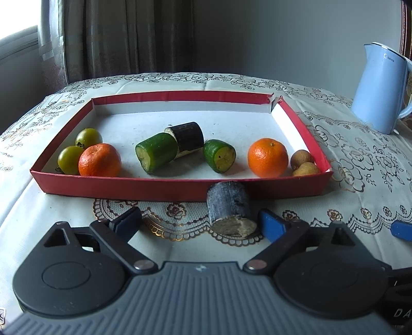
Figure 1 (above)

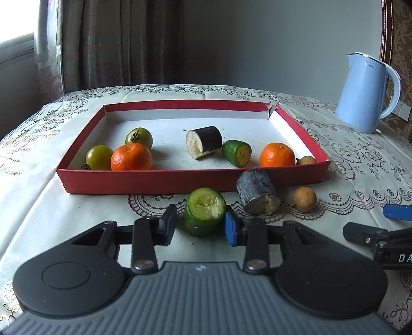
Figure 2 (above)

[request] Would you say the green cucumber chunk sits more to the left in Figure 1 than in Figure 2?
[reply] yes
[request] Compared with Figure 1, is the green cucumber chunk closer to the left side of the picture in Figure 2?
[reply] no
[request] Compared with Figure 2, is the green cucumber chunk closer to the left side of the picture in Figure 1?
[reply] yes
